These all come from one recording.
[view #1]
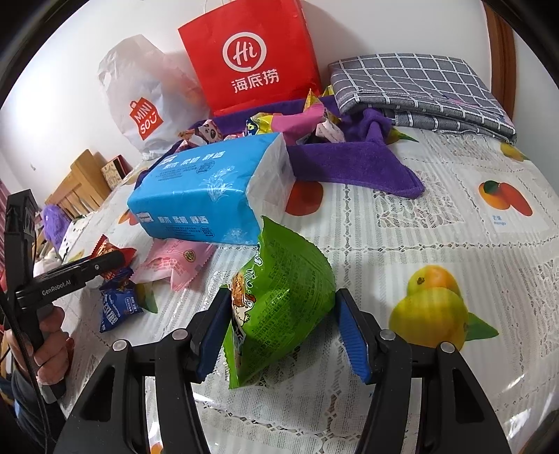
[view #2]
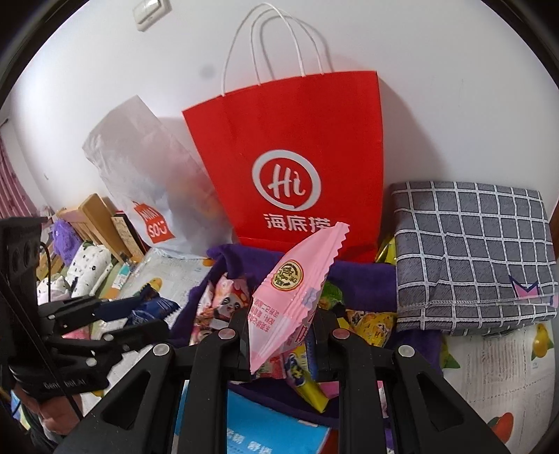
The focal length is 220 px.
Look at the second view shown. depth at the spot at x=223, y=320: 10.3 inches
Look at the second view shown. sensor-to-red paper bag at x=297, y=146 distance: 8.3 inches
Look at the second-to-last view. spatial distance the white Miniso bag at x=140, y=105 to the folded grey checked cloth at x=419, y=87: 22.3 inches
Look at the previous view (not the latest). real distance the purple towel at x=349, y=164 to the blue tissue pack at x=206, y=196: 4.9 inches
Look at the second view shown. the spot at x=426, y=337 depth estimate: 7.4 inches
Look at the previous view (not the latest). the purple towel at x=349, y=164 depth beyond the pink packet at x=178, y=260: 1.1 inches
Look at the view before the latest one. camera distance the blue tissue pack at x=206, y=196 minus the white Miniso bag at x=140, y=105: -7.7 inches
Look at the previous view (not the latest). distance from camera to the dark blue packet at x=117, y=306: 5.5 inches
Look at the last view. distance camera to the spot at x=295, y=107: 7.2 inches
